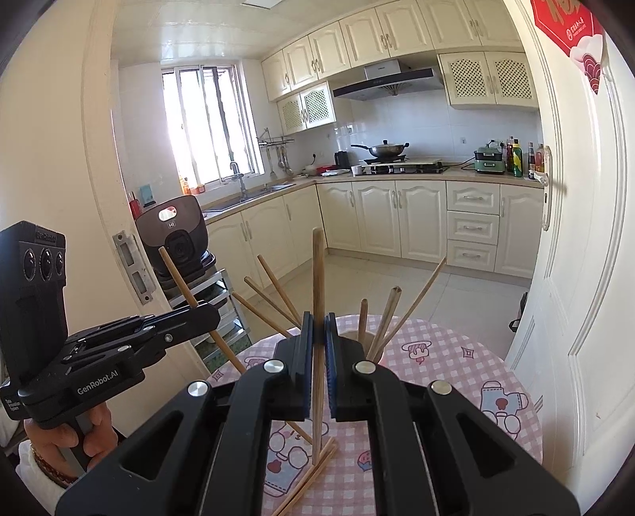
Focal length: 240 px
Q: is the camera less than 5m away from pixel (301,205)
(Y/N)
A: Y
Q: Need the farther of pixel (359,56) and pixel (269,134) from the camera. Use a full sentence.
A: Between pixel (359,56) and pixel (269,134), the one lying at greater depth is pixel (269,134).
Q: Less than 2.5m between the lens and pixel (318,54)? (Y/N)
A: Y
Q: What's the camera depth reading for pixel (318,95)? Report lengths in meters. Use a full sentence.
A: The distance from the camera to pixel (318,95) comes out to 2.00m.
Q: distance camera pixel (306,137)
Report lengths in meters. Tell me briefly.
A: In camera coordinates, pixel (306,137) has a depth of 2.66m.
Q: Pixel (301,205) from pixel (306,137), distance? Report lengths in meters. Tell me briefly.
A: Measured point to point, pixel (301,205) and pixel (306,137) are 1.11m apart.
